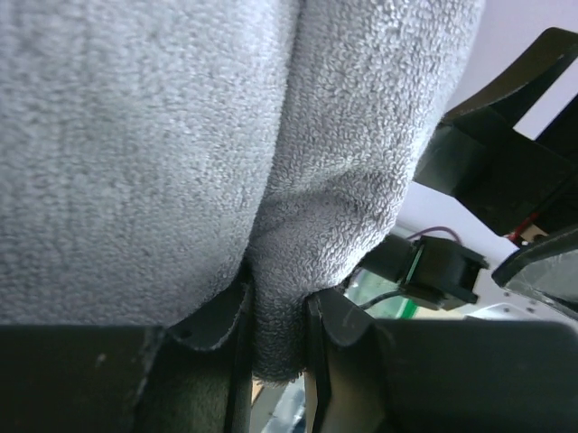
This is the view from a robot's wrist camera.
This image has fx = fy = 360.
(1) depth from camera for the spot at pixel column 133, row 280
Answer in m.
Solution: 0.086 meters
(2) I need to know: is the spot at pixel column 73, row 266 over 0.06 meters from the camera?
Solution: Yes
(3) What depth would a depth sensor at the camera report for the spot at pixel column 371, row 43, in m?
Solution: 0.092 meters
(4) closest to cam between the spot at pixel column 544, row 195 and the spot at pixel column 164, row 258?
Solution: The spot at pixel column 164, row 258
